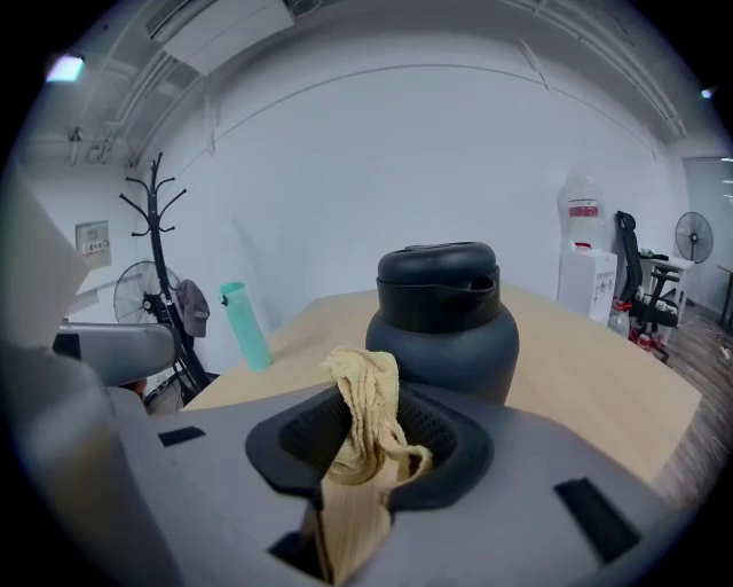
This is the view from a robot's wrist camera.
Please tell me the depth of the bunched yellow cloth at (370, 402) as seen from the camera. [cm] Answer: Approx. 9.2 cm.
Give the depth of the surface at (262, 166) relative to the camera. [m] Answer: Approx. 0.945 m.
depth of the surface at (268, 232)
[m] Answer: Approx. 1.060 m.
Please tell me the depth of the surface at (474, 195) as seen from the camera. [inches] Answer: Approx. 33.2 in.
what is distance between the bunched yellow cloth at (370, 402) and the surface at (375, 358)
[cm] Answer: Approx. 2.7 cm.
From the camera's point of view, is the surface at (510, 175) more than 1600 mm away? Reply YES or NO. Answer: NO.
